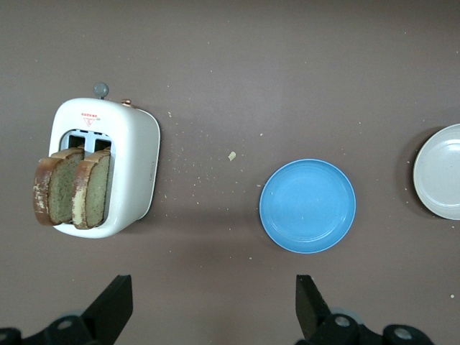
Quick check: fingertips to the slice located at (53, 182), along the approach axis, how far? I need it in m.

Around 0.210 m forward.

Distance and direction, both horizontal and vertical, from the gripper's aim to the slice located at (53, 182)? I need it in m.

0.230 m to the left and 0.034 m up to line up with the slice located at (53, 182).

